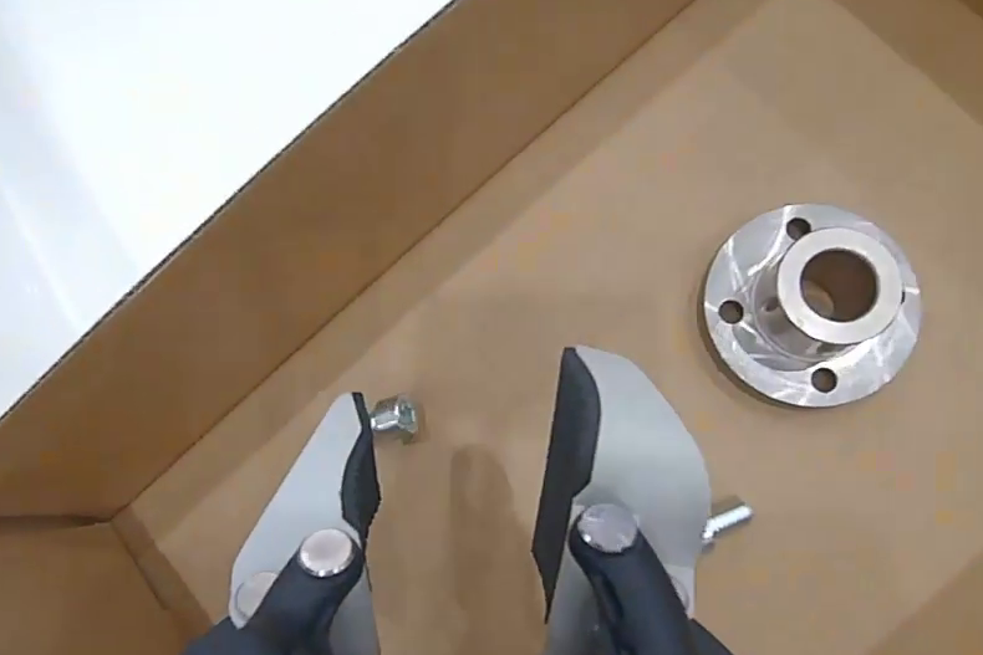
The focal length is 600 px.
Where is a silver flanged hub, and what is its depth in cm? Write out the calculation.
Location: (799, 342)
Edge pixels: (703, 305), (921, 305)
Size in the image = 921 - 703 = 218 px
Actual size ~ 5.5 cm
Depth = focal length * actual size / size in the image = 600 * 5.5 / 218 = 15.1 cm
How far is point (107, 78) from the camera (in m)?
0.208
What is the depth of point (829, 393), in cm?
14.6
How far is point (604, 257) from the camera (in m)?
0.169
